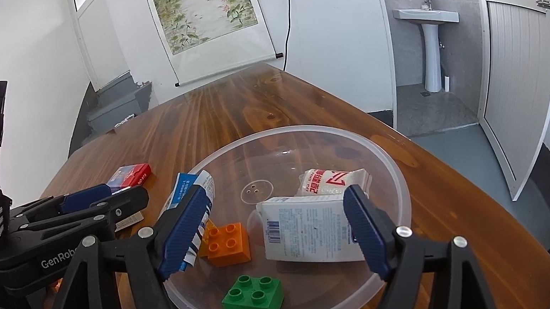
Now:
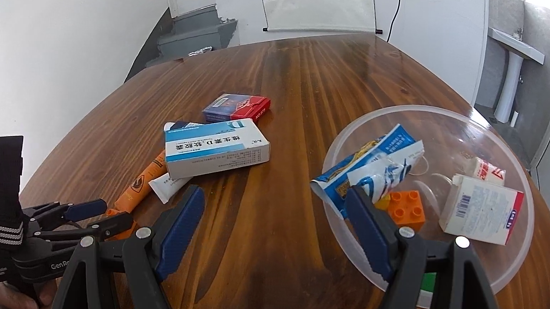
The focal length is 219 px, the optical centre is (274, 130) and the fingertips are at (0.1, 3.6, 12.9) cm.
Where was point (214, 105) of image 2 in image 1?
[112, 179]
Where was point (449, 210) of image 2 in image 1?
[264, 238]
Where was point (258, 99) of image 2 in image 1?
[139, 166]
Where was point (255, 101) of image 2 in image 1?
[136, 169]
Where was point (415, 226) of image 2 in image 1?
[234, 258]
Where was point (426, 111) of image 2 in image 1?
[273, 134]
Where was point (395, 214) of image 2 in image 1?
[209, 248]
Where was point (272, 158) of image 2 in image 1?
[145, 217]
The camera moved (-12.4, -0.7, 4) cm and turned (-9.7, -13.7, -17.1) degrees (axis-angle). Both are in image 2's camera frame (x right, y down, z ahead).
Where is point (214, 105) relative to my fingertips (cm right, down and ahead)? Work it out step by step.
In image 1: (112, 179)
Lens distortion: too large to triangulate
Depth ~ 33.5 cm
Right of the camera ~ -9.5 cm
Down from the camera ~ -3.9 cm
From the fingertips = (right, down, depth) - fingertips = (-9.5, -3.9, 33.5) - (0.1, 3.6, 12.9) = (-9.6, -7.5, 20.6) cm
Between the fingers? no
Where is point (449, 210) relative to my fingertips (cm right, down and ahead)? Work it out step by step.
In image 1: (264, 238)
Lens distortion: too large to triangulate
Depth ~ 11.9 cm
Right of the camera ~ 13.4 cm
Down from the camera ~ 6.2 cm
From the fingertips = (right, down, depth) - fingertips = (13.4, 6.2, 11.9) - (0.1, 3.6, 12.9) = (13.3, 2.6, -1.0) cm
Between the fingers? no
